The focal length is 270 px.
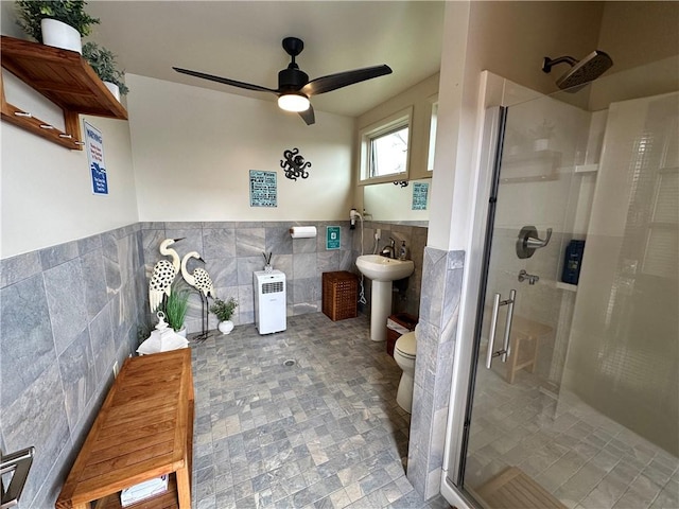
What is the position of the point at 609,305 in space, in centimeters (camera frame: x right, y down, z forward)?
(165, 31, 164)

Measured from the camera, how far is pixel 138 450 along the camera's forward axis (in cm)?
108

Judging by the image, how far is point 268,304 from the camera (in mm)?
2965

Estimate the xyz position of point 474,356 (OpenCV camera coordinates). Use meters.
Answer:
(0.63, 0.48, 1.26)

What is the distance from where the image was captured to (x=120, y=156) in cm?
211

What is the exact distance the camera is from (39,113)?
999 mm

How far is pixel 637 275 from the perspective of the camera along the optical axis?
1517mm

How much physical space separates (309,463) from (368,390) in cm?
73

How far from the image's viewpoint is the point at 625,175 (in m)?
1.51

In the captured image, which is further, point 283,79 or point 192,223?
point 192,223

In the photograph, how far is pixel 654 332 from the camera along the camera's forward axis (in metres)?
1.51

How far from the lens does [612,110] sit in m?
1.46

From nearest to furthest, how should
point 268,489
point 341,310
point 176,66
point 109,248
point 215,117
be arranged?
1. point 268,489
2. point 109,248
3. point 176,66
4. point 215,117
5. point 341,310

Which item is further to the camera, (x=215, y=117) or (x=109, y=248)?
(x=215, y=117)

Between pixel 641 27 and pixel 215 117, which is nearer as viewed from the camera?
pixel 641 27

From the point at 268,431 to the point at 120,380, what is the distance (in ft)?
2.99

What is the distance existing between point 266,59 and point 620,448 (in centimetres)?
345

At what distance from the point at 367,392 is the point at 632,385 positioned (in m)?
1.64

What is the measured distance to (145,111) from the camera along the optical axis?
2.55 metres

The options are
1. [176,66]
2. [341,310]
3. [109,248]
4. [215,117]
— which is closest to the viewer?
[109,248]

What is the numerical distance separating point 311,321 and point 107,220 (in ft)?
7.45

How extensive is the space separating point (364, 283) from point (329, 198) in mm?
1218

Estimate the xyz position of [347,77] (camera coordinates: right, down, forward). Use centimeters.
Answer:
(5, -116, 176)
